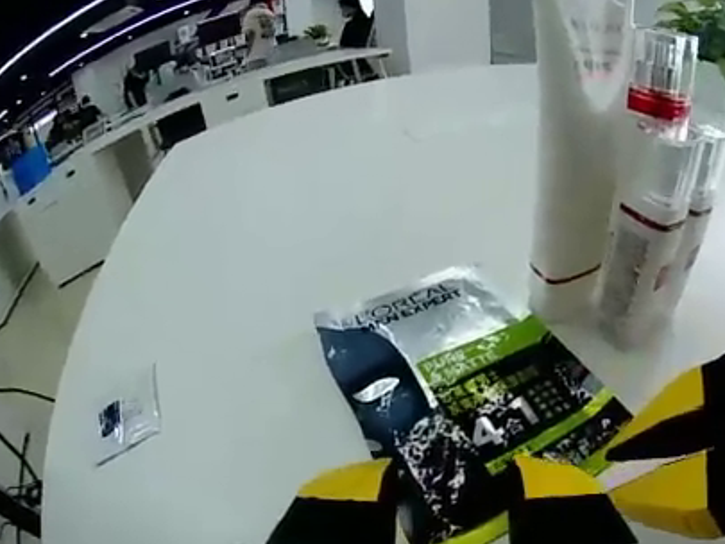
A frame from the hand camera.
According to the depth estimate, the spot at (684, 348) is 155mm from the camera.
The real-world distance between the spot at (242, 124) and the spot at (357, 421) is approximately 828mm.
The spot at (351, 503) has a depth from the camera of 75mm.
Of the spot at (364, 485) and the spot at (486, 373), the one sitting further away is the spot at (486, 373).
